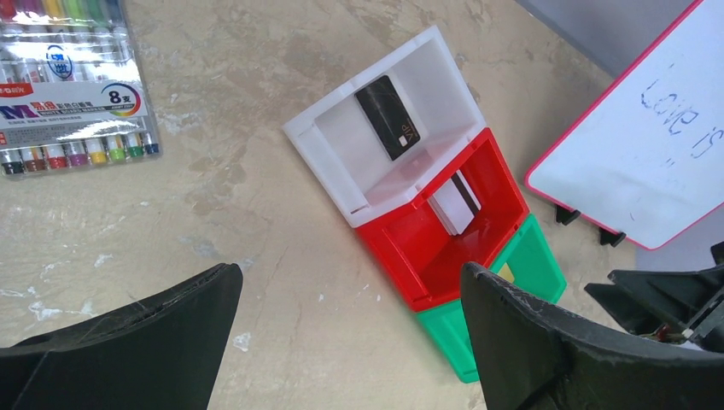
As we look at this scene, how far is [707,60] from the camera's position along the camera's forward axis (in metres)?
0.443

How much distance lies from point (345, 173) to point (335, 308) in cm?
14.3

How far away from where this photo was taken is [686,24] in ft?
1.332

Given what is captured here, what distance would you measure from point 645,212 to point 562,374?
0.699 m

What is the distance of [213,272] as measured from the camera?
125 millimetres

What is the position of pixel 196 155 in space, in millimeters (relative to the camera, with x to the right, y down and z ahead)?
(-149, -46, 318)

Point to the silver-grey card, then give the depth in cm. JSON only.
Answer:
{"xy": [454, 204], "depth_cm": 45.2}

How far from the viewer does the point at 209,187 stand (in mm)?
323

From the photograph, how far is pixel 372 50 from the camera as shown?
420 mm

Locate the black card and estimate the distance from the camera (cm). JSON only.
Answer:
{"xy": [388, 116], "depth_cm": 42.2}

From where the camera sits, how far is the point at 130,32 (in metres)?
0.292

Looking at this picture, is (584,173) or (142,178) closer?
(142,178)

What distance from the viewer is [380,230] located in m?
0.363

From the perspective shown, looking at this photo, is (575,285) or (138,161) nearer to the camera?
(138,161)

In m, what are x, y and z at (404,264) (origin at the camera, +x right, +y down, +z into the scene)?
(0.038, 0.057, 0.377)

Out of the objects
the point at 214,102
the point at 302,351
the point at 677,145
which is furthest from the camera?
the point at 677,145

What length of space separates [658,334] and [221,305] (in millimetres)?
498

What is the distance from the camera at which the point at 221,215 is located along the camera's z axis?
0.328m

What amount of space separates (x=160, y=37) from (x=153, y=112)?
6.5 centimetres
